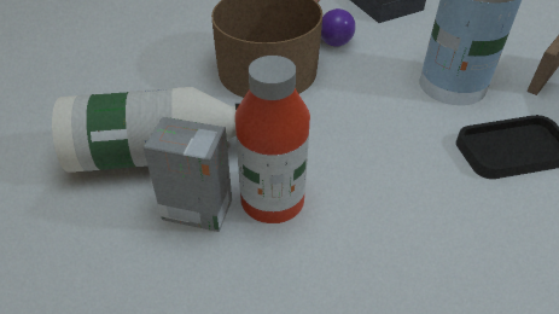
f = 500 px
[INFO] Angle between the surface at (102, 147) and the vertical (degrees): 17
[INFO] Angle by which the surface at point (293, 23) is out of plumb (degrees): 1
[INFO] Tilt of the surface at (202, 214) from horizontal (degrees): 90
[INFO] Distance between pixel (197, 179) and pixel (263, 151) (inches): 2.0
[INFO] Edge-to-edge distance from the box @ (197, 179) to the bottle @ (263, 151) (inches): 0.3
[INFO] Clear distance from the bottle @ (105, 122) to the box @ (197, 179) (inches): 0.5
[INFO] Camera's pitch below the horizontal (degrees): 45
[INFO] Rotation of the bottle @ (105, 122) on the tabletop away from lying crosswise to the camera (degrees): 7
